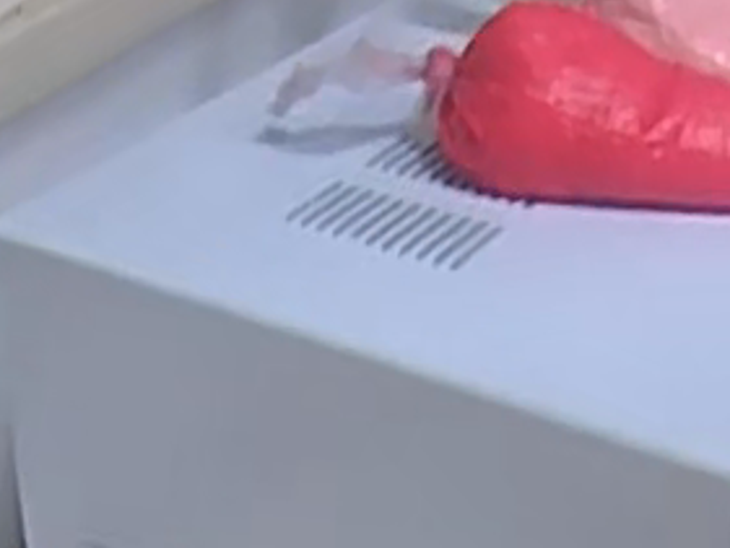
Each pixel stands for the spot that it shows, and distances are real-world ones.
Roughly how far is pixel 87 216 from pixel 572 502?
21.6 cm

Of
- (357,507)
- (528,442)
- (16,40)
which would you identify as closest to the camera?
(528,442)

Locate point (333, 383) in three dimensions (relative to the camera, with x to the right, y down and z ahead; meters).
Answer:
(-0.010, 0.036, 0.544)

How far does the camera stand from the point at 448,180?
633 mm

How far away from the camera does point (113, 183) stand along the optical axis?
0.647m

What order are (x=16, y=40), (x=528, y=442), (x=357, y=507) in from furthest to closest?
(x=16, y=40)
(x=357, y=507)
(x=528, y=442)

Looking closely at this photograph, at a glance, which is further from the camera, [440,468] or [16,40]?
[16,40]

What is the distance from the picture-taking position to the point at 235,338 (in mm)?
562

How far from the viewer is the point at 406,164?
647mm

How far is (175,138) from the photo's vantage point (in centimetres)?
68.8

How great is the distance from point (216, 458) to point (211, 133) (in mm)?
153

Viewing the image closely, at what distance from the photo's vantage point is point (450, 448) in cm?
53.2

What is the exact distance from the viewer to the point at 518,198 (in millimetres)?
618

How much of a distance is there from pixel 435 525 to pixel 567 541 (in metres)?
0.051

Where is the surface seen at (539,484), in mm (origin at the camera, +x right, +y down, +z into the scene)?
(56, 67, 519)

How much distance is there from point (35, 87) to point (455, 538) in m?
0.325

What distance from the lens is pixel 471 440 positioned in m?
0.526

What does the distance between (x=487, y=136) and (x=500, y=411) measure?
0.139 metres

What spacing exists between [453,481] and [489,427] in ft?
0.102

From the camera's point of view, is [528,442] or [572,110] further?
[572,110]

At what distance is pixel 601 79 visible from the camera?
60.5cm

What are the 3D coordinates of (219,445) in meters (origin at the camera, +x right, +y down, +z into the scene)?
(-0.052, 0.061, 0.594)

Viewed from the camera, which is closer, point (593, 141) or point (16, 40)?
point (593, 141)
